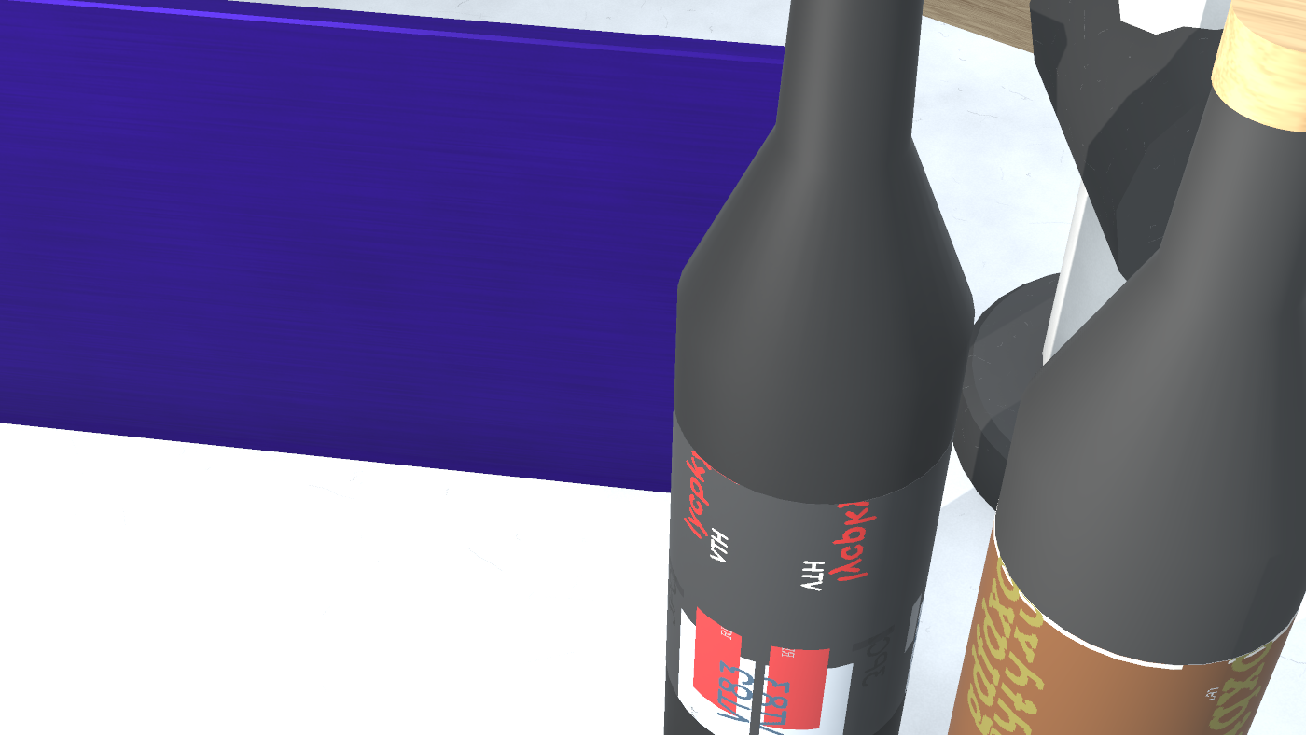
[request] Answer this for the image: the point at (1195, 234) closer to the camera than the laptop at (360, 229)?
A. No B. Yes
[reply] B. Yes
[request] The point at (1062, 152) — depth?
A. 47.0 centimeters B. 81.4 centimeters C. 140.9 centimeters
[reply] B. 81.4 centimeters
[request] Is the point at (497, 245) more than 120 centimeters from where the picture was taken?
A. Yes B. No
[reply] B. No
